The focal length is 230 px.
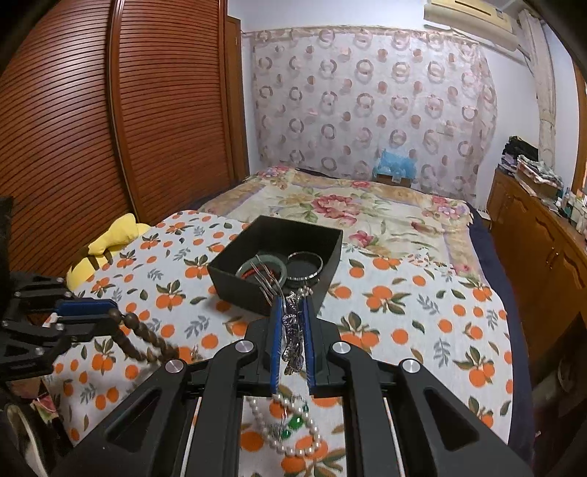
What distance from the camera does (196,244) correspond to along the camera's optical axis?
386 mm

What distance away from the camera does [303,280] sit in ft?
0.952

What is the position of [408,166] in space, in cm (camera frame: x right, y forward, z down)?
(101.2, 169.2, -70.3)

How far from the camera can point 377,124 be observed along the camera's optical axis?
1677 millimetres

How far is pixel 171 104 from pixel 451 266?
140.1 centimetres

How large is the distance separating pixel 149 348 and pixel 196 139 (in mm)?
1129

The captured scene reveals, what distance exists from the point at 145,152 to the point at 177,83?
1.269ft

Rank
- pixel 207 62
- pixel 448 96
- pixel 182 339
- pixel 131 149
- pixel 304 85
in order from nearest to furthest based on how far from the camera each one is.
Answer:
pixel 182 339 < pixel 131 149 < pixel 207 62 < pixel 448 96 < pixel 304 85

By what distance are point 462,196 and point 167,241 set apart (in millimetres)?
2183

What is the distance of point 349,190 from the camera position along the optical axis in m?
1.274

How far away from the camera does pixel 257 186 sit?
4.175 ft

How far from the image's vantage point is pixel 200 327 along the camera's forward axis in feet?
0.806

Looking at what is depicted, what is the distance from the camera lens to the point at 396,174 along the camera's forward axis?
1722 mm

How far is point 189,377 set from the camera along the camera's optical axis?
66mm

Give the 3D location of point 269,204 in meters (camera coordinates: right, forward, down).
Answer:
(-0.120, 1.147, -0.223)

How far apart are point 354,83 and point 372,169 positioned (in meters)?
0.827

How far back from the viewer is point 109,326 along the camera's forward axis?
11.7 cm

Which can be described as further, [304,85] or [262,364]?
[304,85]

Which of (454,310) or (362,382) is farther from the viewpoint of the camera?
(454,310)

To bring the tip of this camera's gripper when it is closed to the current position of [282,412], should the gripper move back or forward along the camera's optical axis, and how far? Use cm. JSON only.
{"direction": "forward", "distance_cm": 3.8}

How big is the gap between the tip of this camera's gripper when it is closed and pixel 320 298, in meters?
0.127

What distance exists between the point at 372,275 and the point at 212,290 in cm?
22.4

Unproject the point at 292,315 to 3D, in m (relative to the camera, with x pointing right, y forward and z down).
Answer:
(0.000, 0.120, 0.037)

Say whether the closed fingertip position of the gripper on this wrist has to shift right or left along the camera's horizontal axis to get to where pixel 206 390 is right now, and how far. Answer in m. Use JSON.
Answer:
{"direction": "left", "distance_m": 0.028}

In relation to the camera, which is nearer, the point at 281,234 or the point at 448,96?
the point at 281,234

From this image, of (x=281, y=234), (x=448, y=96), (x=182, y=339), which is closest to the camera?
(x=182, y=339)

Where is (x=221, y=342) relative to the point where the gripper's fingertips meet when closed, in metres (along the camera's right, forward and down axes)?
(-0.081, 0.101, 0.070)
